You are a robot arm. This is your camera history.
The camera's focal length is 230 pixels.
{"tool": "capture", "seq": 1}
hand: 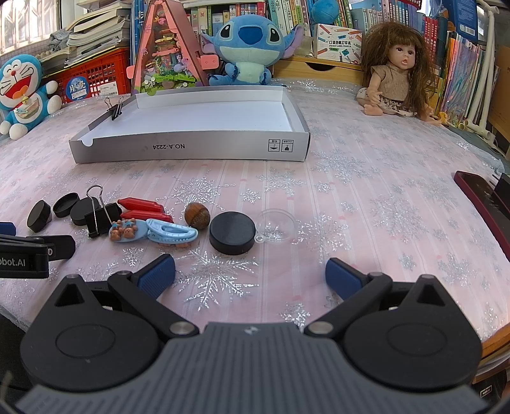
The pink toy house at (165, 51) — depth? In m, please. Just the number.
0.417
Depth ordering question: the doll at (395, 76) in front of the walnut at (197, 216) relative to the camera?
No.
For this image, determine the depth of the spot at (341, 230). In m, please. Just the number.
0.183
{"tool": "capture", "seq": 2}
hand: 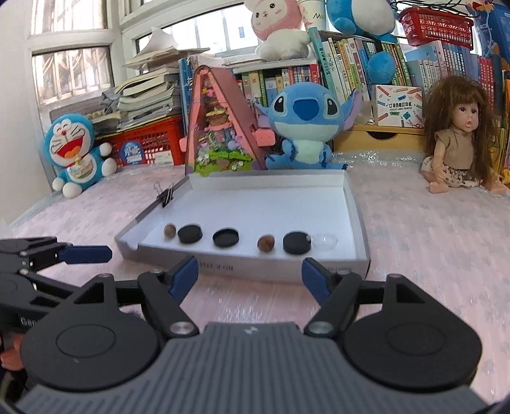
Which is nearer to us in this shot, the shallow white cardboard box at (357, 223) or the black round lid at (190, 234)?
shallow white cardboard box
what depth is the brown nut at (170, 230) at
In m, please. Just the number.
0.321
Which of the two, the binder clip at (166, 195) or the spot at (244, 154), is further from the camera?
spot at (244, 154)
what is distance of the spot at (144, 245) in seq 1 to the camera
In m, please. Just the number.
0.165
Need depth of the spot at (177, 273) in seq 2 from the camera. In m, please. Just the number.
0.103
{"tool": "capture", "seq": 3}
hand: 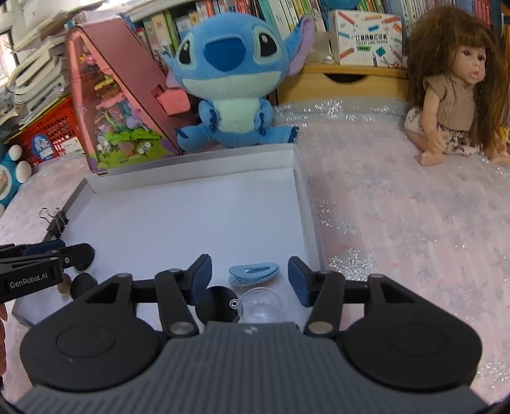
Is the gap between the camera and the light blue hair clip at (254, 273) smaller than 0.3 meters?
Yes.
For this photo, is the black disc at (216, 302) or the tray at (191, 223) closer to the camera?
black disc
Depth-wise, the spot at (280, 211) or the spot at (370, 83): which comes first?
spot at (280, 211)
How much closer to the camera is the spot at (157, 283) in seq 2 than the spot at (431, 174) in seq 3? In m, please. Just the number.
0.154
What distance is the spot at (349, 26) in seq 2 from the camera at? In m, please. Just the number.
0.410
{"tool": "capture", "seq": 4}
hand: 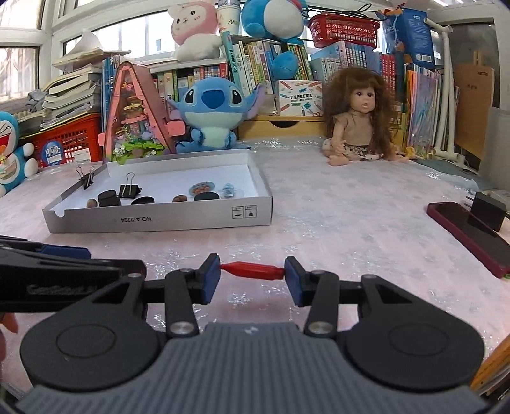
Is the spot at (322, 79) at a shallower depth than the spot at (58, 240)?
No.
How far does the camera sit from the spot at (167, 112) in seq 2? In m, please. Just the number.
0.547
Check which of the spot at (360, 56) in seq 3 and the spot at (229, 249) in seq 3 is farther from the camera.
spot at (360, 56) in seq 3
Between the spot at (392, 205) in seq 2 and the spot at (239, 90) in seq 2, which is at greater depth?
spot at (239, 90) in seq 2
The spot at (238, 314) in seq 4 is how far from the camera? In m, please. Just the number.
0.157
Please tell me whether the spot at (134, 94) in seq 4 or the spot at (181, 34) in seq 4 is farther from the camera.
spot at (181, 34) in seq 4
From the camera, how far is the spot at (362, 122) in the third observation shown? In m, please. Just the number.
0.332
